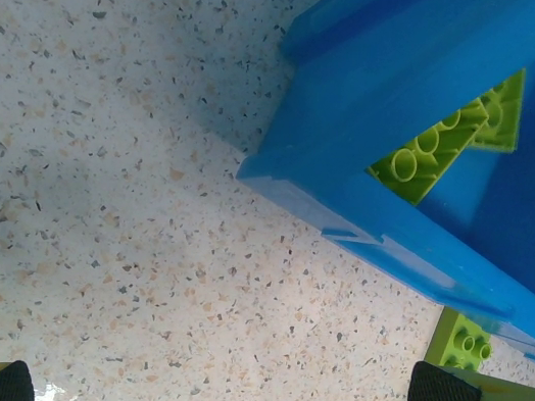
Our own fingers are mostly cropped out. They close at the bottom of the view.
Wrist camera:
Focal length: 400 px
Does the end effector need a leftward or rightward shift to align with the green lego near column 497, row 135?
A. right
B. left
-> A
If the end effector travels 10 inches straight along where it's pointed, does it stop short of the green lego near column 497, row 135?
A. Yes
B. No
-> B
